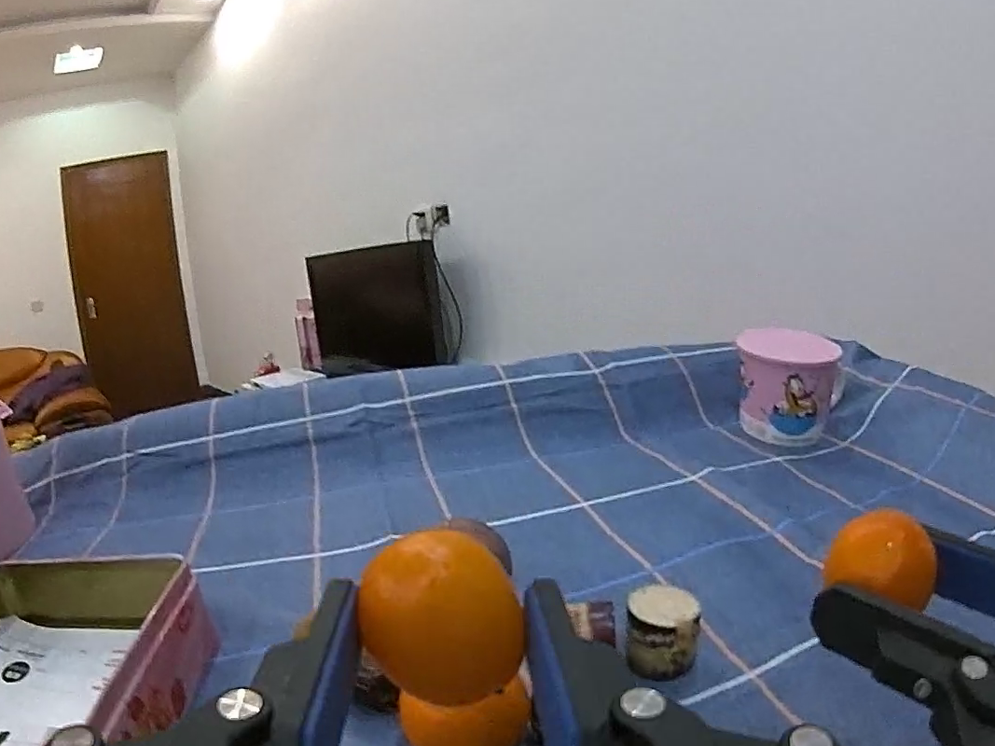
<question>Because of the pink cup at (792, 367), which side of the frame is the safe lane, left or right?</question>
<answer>left</answer>
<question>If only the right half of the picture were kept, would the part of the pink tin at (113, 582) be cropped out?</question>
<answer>yes</answer>
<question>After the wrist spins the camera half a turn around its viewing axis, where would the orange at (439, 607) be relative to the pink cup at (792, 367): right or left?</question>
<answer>right</answer>
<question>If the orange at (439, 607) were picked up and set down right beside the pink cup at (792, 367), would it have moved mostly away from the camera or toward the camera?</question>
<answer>away from the camera</answer>
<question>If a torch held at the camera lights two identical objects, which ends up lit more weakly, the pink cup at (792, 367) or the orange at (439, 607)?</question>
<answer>the pink cup</answer>
